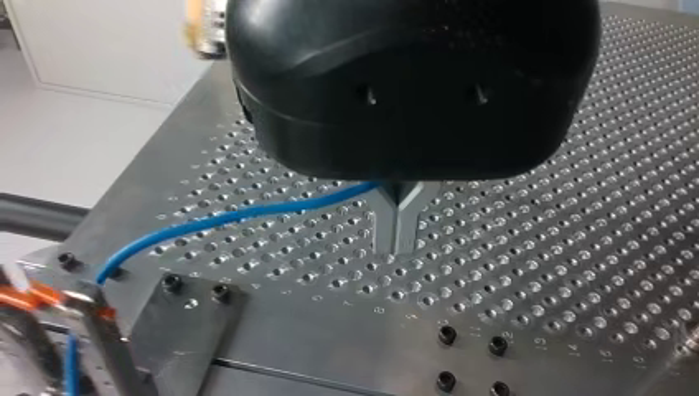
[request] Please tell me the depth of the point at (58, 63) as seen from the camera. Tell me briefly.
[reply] Looks like 161.2 cm.
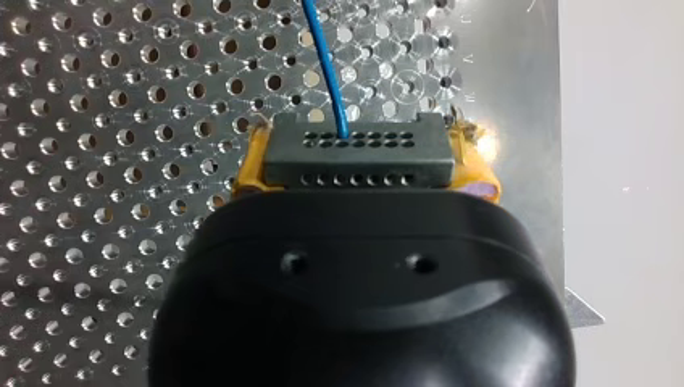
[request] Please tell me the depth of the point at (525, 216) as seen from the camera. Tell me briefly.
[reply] Looks like 27.4 cm.
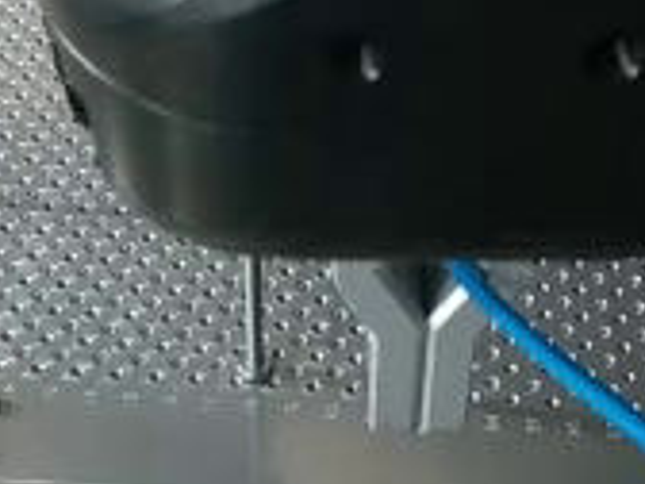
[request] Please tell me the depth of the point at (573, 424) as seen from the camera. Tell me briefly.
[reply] Looks like 57.0 cm.
